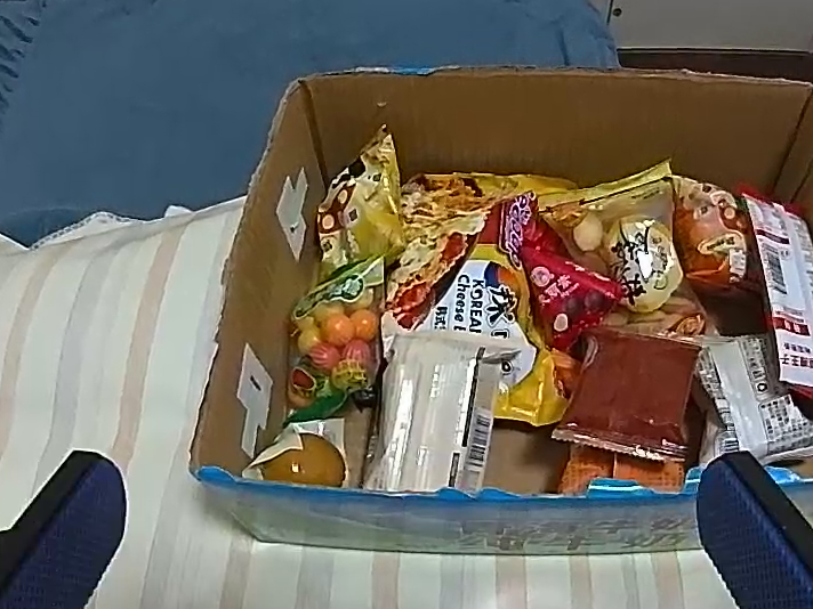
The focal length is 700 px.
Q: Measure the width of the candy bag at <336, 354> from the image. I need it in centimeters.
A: 4.9 centimeters
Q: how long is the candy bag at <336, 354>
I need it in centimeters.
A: 7.7 centimeters
